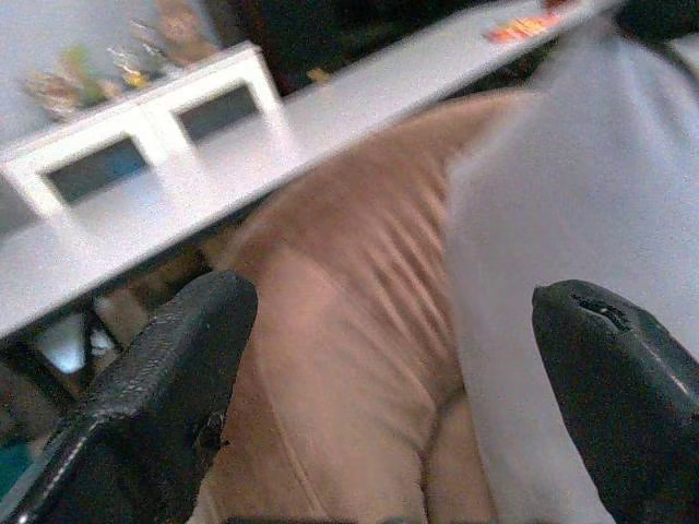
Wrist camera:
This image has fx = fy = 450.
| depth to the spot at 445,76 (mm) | 870 |
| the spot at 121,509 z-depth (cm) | 6.1 |
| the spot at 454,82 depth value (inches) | 32.3 |
